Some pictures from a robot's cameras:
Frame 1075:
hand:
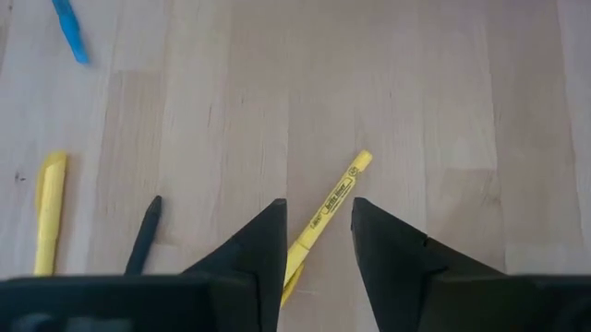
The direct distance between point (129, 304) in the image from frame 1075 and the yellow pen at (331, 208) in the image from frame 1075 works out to 16.7 cm.
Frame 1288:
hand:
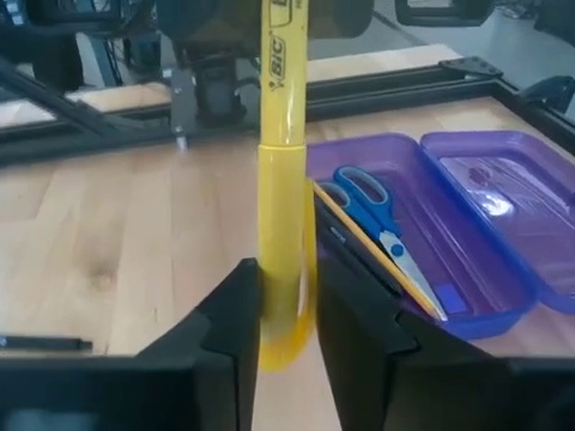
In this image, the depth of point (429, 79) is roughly 56.3 cm.
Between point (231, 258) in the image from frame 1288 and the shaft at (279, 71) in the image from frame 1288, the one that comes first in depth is the shaft at (279, 71) in the image from frame 1288.
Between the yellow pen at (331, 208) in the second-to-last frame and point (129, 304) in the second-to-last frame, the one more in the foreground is point (129, 304) in the second-to-last frame.
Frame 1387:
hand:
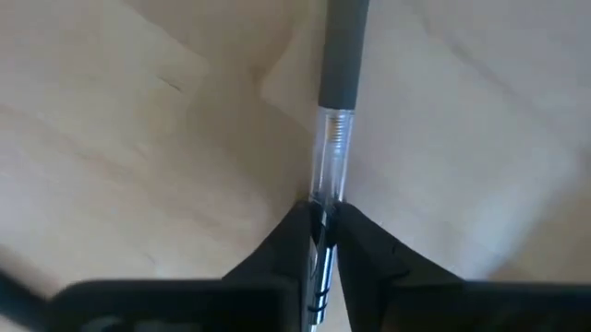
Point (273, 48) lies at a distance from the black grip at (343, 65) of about 2.2 cm.
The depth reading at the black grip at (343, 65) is 8.0 cm.
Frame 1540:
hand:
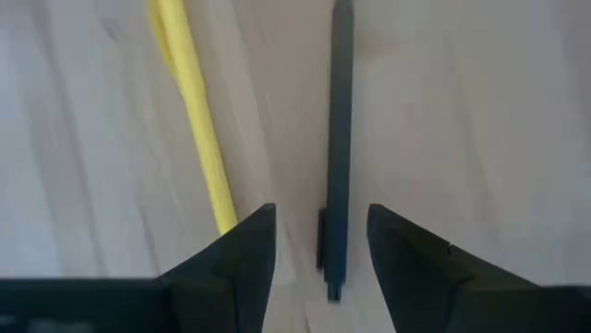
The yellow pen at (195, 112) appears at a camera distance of 14.1 cm.
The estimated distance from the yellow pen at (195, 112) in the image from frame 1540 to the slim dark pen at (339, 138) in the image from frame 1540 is 6.8 cm.
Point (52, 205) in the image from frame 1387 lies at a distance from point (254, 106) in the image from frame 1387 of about 8.3 cm.
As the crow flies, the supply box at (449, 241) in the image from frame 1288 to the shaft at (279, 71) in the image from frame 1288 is 30.1 cm.
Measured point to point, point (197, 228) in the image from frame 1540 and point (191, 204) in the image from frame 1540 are 1.2 cm apart.
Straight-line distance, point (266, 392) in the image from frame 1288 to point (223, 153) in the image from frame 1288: 28.1 cm.
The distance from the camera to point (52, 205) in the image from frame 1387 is 10.7 cm.
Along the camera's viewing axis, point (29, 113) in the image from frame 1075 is 22.9 cm out.
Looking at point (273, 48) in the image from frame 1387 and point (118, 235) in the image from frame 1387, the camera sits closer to point (273, 48) in the image from frame 1387.
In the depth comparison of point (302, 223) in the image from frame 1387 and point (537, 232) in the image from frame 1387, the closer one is point (302, 223) in the image from frame 1387.
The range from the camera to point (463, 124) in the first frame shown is 20.2 cm.
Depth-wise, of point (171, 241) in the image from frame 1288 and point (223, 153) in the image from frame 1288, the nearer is point (171, 241) in the image from frame 1288.
